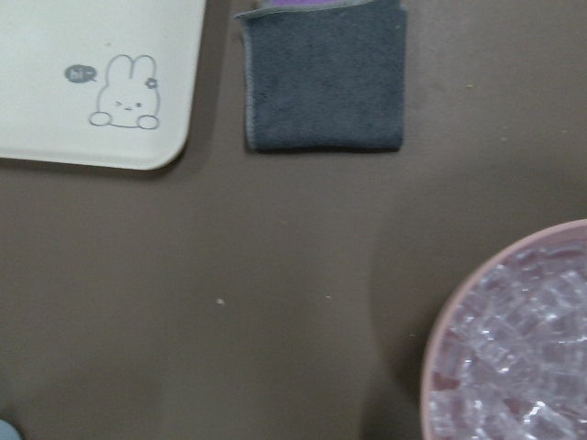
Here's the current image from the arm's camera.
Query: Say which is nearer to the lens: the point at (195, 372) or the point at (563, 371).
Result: point at (563, 371)
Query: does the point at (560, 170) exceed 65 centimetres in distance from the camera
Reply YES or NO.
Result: NO
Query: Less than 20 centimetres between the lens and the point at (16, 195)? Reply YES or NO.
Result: NO
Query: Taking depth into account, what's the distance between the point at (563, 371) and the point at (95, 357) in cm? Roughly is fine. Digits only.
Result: 34
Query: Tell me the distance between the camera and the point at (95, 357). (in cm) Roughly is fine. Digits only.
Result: 34
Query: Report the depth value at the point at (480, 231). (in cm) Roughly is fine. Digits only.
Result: 33
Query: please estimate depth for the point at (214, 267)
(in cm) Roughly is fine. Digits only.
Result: 34
